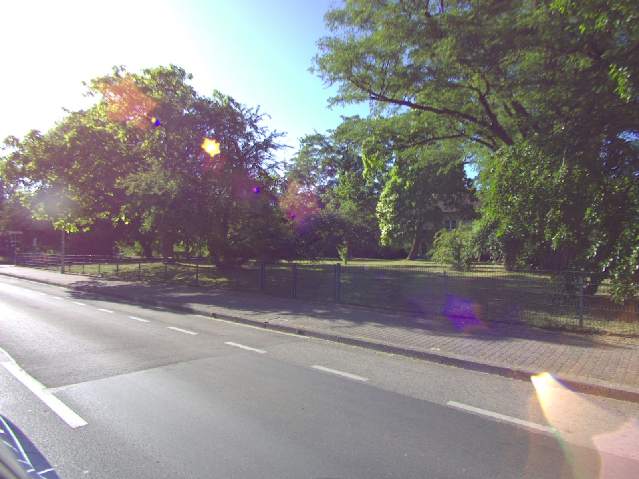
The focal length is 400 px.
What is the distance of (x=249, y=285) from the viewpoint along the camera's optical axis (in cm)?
1450

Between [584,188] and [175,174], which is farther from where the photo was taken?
[175,174]

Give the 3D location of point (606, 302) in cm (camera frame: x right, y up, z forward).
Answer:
(580, -124, 792)

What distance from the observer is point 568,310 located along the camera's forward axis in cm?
777

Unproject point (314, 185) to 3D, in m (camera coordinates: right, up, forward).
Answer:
(-0.61, 6.10, 46.57)

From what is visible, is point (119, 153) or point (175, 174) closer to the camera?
point (175, 174)

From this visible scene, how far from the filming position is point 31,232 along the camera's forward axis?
120 ft

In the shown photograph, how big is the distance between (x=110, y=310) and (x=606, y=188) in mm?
12127

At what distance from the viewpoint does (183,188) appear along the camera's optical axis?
1332 centimetres

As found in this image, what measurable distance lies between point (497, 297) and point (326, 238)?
11.5 m

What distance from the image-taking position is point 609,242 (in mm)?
7909

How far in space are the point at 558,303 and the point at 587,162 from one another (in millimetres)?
2863

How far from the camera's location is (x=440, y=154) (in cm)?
2554

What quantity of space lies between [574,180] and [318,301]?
6697 mm

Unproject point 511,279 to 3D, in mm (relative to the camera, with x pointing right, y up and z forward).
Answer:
(6014, -1226, 12368)

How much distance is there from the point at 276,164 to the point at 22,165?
49.5ft

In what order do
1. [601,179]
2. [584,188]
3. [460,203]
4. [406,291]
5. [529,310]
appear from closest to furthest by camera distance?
[584,188] → [529,310] → [601,179] → [406,291] → [460,203]

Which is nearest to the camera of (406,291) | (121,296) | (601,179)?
(601,179)

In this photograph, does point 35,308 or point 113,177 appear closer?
point 35,308

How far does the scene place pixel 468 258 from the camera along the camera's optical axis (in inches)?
621

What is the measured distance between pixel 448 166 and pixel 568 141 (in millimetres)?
21307

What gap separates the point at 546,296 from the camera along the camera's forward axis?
883cm

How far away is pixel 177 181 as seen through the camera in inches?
599
